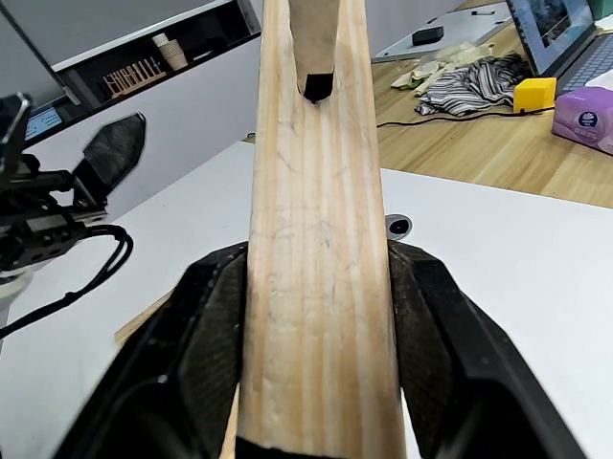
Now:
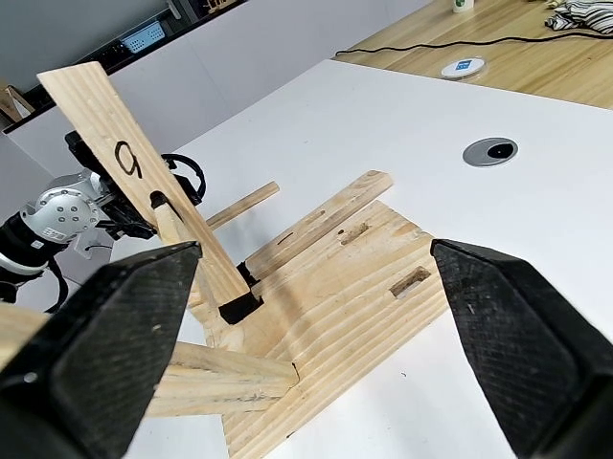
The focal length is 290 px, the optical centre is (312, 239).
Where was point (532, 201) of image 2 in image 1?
hidden
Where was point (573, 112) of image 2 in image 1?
[448, 188]
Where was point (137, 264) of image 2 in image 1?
on the gripper
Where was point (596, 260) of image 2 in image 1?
hidden
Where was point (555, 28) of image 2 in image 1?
[422, 113]
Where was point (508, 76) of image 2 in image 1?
[393, 156]
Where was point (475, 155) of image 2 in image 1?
hidden
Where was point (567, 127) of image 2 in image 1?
[446, 202]
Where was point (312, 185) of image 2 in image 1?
hidden
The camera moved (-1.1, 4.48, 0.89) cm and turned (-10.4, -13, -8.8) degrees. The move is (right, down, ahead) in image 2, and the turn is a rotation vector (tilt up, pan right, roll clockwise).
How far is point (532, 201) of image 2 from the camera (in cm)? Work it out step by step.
In image 1: hidden, so can't triangulate
Depth ≈ 29.1 cm
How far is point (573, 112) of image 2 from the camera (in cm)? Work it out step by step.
In image 1: (448, 188)
Lens distortion: small
With the camera's turn undone = (448, 188) rotated by (10.4, 13, 8.8) degrees = (562, 151)
Shift in y = 151 - 112 = 39 px
Pixels from centre = 151 - 239 = -88 px
Depth = (focal length * move down - pixels from centre * move ahead) / shift = (290 * 4.48 - (-88) * 0.89) / 39 = (1299.2 - (-78.32)) / 39 = 1377.52 / 39 = 35.3 cm
